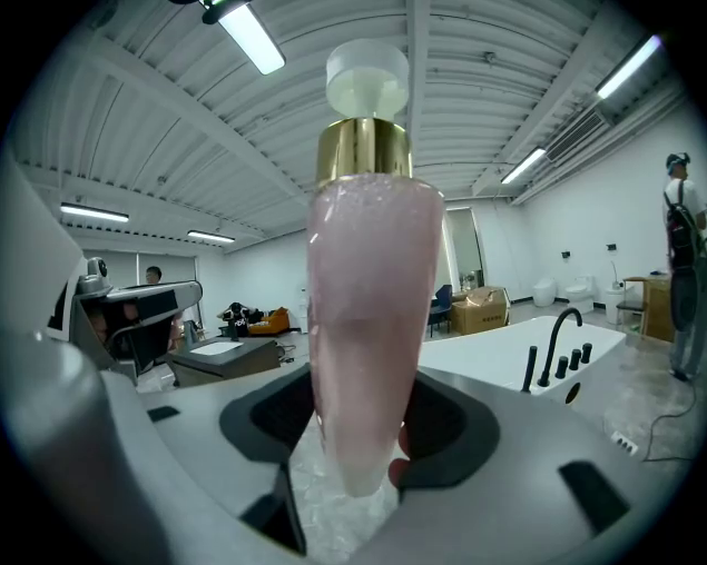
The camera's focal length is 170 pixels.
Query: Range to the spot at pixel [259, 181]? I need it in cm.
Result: 234.7 centimeters
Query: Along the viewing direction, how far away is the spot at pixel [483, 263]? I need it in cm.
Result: 356.3 centimeters
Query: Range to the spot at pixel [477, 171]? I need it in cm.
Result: 256.7 centimeters
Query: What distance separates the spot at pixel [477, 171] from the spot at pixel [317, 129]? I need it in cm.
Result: 313.1 centimeters
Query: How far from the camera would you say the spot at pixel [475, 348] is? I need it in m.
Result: 1.016 meters
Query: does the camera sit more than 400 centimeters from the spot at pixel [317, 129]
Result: No
